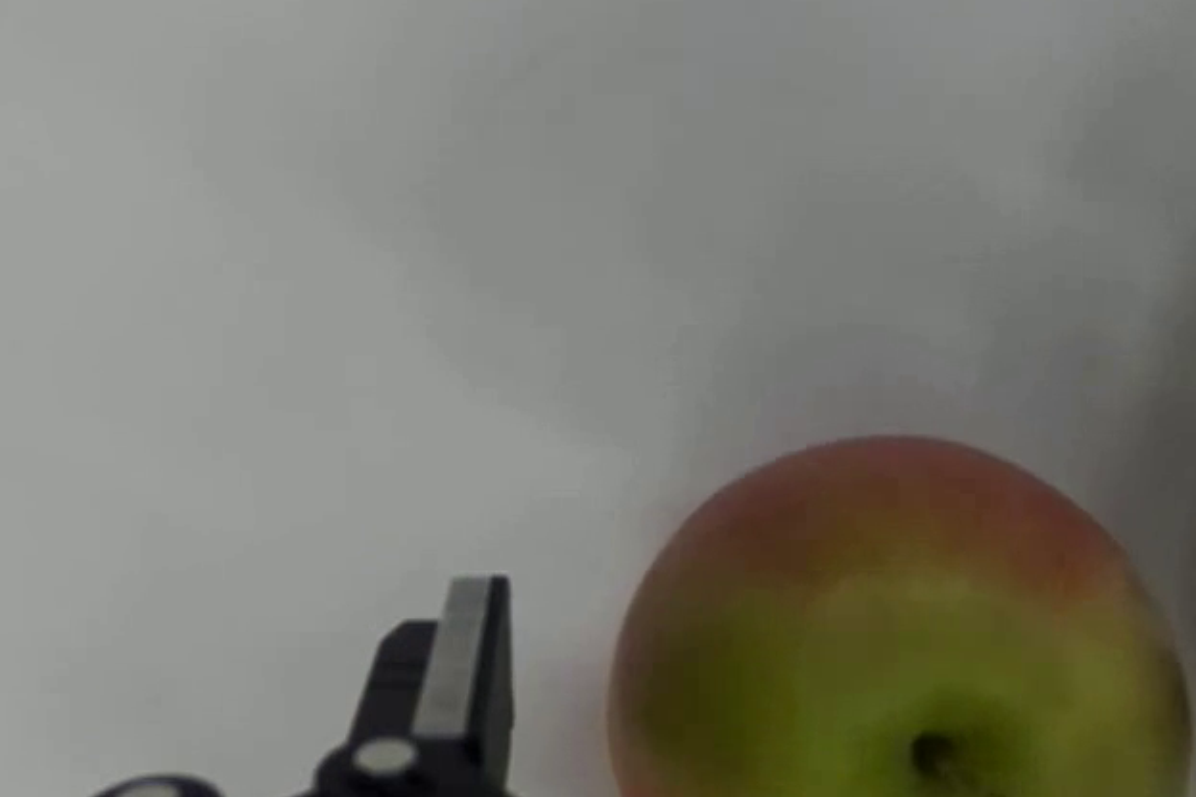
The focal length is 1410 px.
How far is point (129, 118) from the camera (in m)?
0.202
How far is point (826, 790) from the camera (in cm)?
15.3
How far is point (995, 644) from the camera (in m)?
0.153
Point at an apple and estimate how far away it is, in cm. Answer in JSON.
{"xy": [851, 634], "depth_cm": 15.4}
